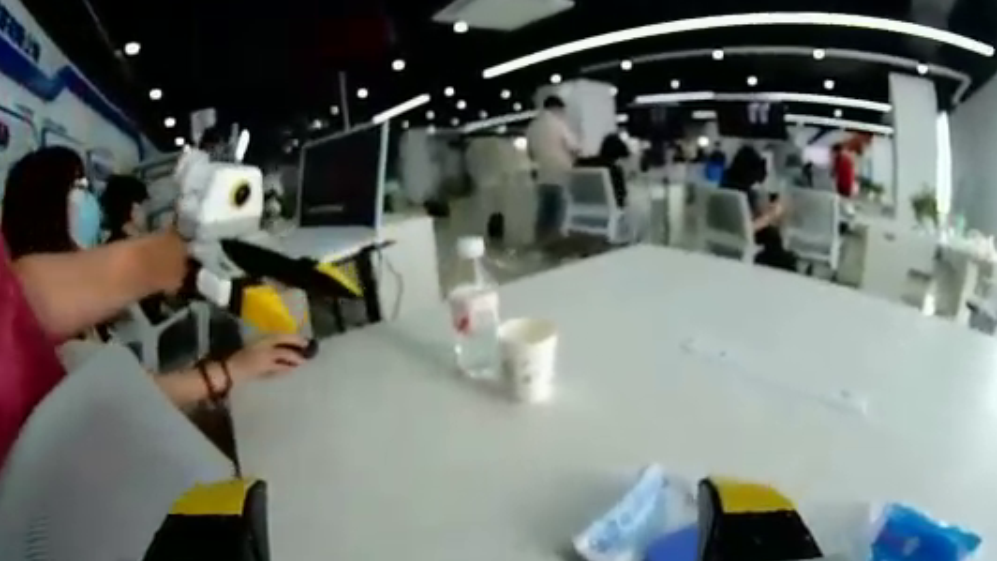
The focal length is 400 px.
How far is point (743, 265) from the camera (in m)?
0.90
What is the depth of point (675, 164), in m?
3.18
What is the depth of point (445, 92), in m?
4.83
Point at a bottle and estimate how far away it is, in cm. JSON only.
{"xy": [475, 291], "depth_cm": 48.0}
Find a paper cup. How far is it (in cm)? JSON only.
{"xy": [529, 338], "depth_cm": 46.2}
